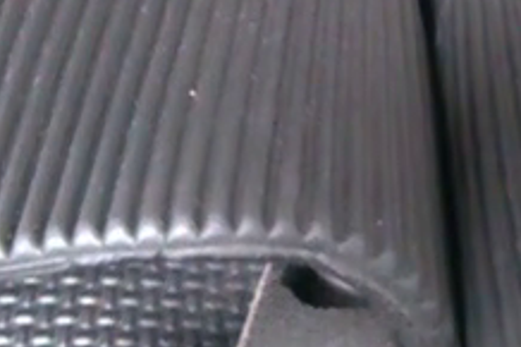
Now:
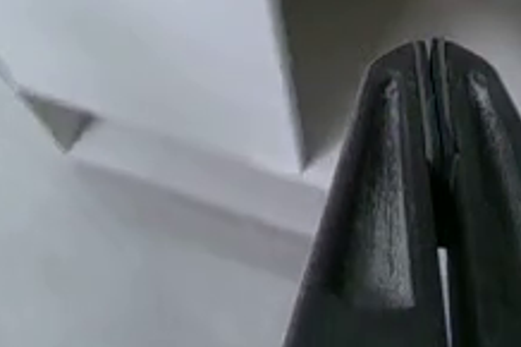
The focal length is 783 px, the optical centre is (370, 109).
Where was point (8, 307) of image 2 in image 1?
out of view
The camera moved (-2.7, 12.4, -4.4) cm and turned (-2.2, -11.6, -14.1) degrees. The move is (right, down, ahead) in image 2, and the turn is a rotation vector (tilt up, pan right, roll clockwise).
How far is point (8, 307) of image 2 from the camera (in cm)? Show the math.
In image 1: out of view, so can't triangulate
Estimated depth ≈ 79.0 cm
